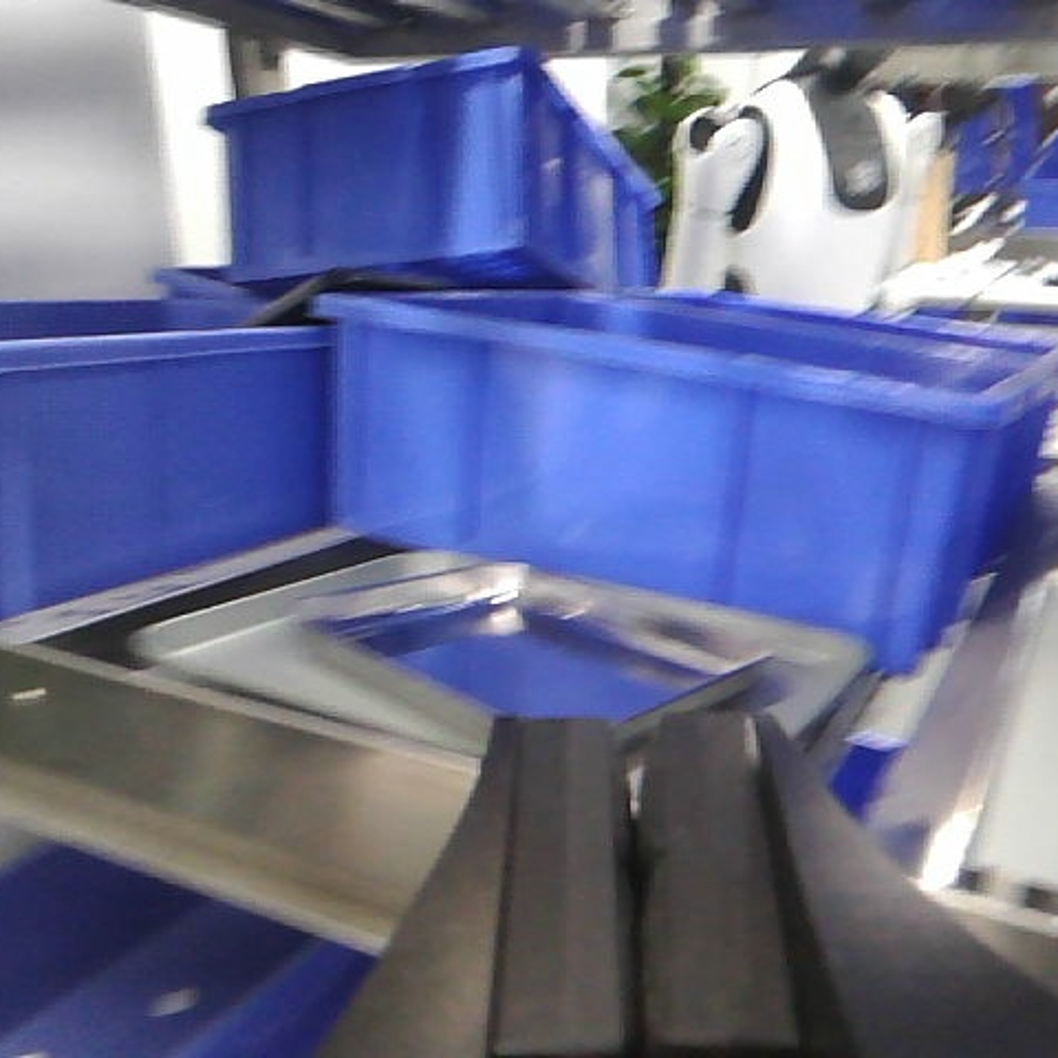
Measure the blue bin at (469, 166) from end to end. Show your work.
True size ≈ 42.1 cm
Edges: (229, 162), (639, 170)
Apparent size = √((639 - 229)² + (170 - 162)²) = 410 px
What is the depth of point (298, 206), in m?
0.998
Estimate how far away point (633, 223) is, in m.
1.230
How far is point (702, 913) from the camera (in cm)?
8.9
